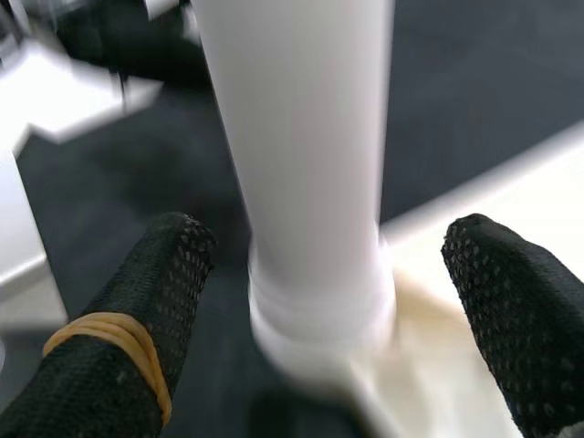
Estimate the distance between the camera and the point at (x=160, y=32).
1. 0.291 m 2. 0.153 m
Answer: 2
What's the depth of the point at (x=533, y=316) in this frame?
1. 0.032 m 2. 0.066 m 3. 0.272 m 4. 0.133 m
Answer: 2
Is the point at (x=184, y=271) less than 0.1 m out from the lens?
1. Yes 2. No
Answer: 1
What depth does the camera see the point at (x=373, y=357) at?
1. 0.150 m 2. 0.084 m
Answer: 1
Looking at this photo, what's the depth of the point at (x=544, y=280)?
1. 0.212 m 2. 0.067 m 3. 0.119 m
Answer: 2
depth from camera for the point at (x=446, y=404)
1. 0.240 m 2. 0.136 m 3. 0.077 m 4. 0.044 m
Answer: 2
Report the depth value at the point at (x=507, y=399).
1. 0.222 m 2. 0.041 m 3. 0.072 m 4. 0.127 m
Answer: 3
